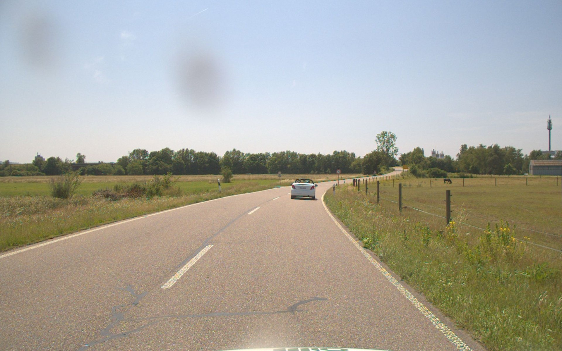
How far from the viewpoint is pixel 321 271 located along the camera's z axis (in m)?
7.41

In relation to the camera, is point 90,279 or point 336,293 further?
point 90,279

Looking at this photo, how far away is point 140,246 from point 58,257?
5.90ft

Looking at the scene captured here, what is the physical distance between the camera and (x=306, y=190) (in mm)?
31664

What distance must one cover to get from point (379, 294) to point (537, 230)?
1487 cm

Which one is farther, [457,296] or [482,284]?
[482,284]

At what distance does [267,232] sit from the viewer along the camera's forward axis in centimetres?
1237

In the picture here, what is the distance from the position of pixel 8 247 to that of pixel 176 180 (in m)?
31.1

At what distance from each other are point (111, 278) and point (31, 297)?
1.21 meters

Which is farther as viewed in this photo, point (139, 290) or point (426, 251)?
point (426, 251)

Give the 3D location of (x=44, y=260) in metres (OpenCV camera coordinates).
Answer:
(-4.04, 1.40, 7.92)

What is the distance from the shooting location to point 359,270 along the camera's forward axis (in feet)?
25.4

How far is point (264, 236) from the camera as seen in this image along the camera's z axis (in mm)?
11606

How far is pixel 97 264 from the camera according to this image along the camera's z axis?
7822mm

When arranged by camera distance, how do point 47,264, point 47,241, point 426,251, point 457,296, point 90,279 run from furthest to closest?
point 47,241, point 426,251, point 47,264, point 90,279, point 457,296

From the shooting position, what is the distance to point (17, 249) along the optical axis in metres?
8.92

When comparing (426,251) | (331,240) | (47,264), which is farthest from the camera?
(331,240)

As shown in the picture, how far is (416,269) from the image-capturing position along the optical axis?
6.90 meters

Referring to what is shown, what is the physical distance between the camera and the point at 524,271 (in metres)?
6.94

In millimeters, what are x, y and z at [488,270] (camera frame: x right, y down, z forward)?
(2970, 1358, 6902)

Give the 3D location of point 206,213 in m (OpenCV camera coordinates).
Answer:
(-3.04, 1.48, 18.15)

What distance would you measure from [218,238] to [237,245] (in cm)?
119

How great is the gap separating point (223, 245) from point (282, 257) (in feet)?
5.92
